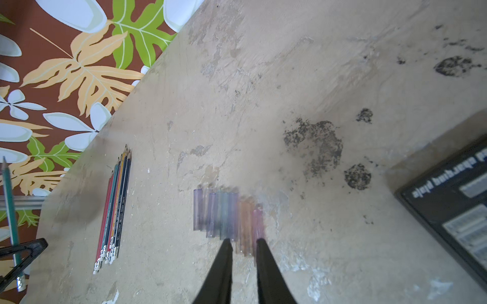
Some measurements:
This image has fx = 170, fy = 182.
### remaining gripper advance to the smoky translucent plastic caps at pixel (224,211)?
8.3 cm along the approach axis.

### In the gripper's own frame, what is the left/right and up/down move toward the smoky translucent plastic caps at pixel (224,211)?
It's 2.2 cm to the left and 5.6 cm down.

